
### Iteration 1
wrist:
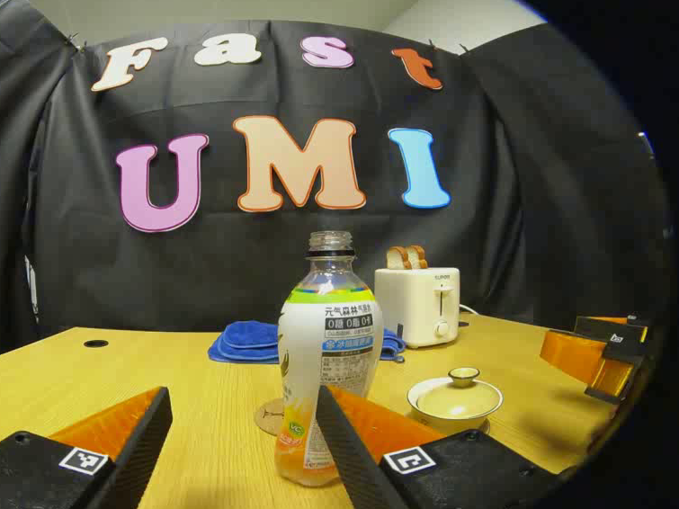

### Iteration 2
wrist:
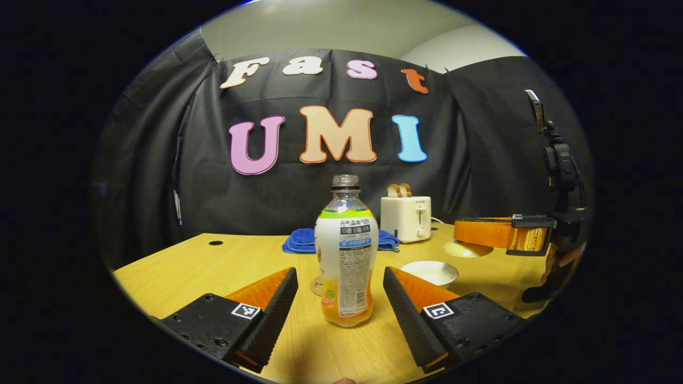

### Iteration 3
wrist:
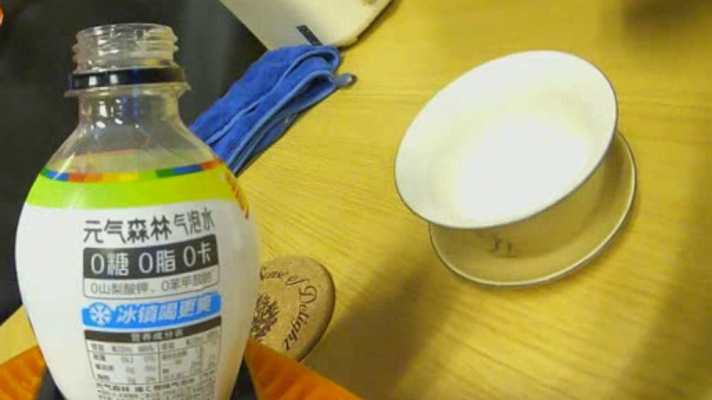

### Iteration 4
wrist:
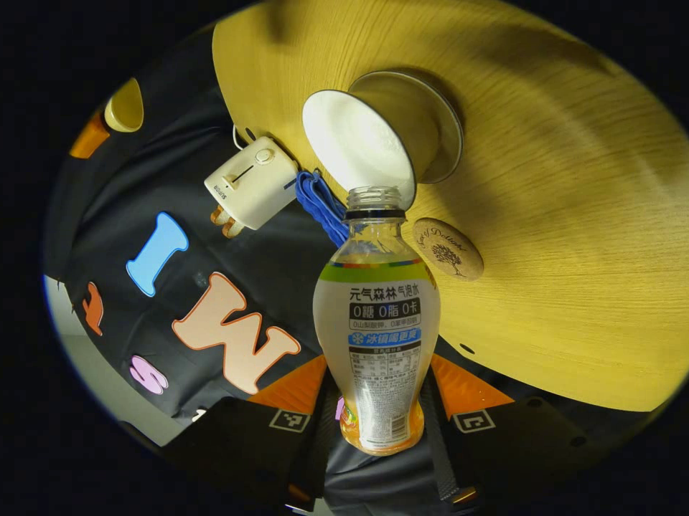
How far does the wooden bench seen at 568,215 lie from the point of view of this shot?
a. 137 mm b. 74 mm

b.

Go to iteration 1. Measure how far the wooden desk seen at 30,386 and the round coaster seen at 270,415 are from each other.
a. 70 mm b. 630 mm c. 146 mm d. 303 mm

d.

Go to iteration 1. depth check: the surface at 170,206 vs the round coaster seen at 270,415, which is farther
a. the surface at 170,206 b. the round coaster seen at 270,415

a.

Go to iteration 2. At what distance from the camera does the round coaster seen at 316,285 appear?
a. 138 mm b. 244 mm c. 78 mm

b.

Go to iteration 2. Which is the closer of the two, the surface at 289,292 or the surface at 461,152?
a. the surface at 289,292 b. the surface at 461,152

a.

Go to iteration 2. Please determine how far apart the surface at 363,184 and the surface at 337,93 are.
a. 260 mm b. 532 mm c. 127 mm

b.

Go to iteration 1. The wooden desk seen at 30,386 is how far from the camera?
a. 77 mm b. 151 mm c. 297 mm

b.

